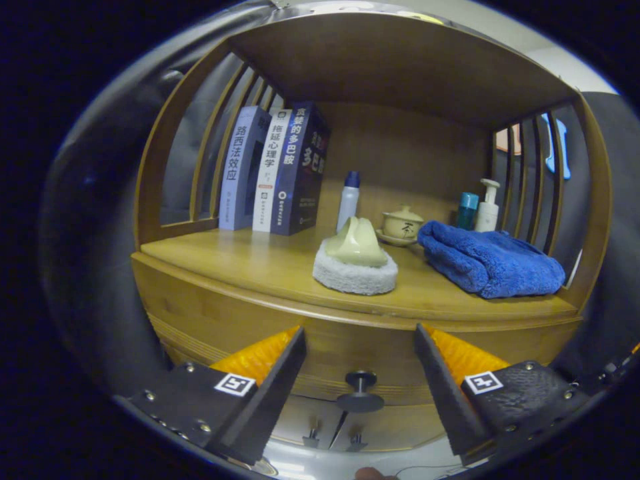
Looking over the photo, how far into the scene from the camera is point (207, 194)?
0.33 m

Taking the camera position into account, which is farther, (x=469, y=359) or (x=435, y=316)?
(x=435, y=316)

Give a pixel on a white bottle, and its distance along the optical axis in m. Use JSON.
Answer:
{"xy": [348, 199], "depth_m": 0.391}

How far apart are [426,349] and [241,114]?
1.472 feet

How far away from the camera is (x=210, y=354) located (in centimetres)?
17.6

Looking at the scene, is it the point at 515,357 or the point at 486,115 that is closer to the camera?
the point at 515,357

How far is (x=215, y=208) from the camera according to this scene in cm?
34.5

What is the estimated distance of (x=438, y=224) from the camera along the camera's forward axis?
281 millimetres

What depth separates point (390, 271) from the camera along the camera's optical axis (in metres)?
0.17

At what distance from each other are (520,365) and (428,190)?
1.599 ft

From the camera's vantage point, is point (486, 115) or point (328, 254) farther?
point (486, 115)

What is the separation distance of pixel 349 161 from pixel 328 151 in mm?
61

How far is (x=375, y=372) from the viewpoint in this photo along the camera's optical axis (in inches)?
5.57

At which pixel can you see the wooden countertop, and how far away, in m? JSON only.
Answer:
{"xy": [266, 263], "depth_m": 0.219}

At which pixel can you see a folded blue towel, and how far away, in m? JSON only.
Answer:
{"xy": [492, 260], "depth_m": 0.158}

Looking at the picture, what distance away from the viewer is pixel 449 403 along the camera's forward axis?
0.05m

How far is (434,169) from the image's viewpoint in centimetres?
44.5

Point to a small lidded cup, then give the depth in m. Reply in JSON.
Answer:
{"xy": [402, 225], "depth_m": 0.366}

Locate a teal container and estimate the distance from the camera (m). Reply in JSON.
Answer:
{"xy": [466, 211], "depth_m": 0.369}

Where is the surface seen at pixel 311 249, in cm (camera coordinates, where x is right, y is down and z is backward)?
(-1.3, 1.4, -29.9)

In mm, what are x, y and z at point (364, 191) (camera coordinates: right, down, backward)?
(100, -132, -490)

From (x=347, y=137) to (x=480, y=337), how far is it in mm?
521
